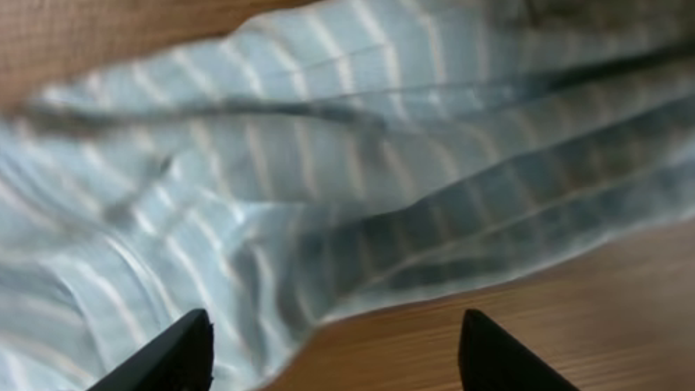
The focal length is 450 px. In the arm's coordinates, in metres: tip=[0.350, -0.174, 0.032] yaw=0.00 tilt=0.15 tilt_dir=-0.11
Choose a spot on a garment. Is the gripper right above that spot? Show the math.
Garment: pixel (349, 161)
Spot straight below the gripper: (317, 229)
Gap right in the image ≈ 0.008 m
Gap up in the image ≈ 0.023 m
Image right, in the arm's axes = (cos(yaw), sin(yaw)) = (cos(0.00), sin(0.00)) = (1.000, 0.000)
Image up, in the arm's axes = (-sin(yaw), cos(yaw)) = (0.000, 1.000)
Move = gap right · image right + gap up · image up = 0.008 · (1.000, 0.000) + 0.023 · (0.000, 1.000) = (0.008, 0.023) m
Target = tip + move = (0.350, -0.174) + (0.008, 0.023) = (0.358, -0.151) m
Length of the move = √(0.008² + 0.023²) = 0.024 m
Lined up (within 0.02 m)? 0.024 ≥ 0.02, so no
